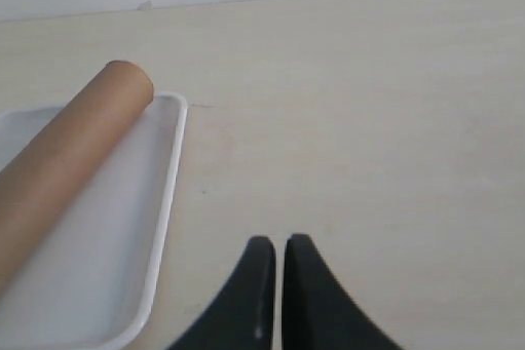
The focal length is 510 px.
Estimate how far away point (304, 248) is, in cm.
11.0
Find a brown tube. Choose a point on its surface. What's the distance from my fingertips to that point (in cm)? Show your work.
Where the fingertips would meet: pixel (280, 270), depth ≈ 12.0 cm
Brown tube: pixel (7, 220), depth ≈ 32.7 cm
Forward = object depth - fingertip depth = 32.7 - 12.0 = 20.7 cm
Right of the fingertips ≈ -17.6 cm
Down from the fingertips ≈ 2.2 cm
Straight-line distance = sqrt(forward^2 + right^2 + down^2) = sqrt(20.7^2 + (-17.6)^2 + 2.2^2) = 27.3 cm
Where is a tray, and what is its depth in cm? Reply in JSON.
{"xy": [77, 302], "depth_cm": 31.9}
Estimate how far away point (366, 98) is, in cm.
46.3
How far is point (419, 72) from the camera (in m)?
0.485
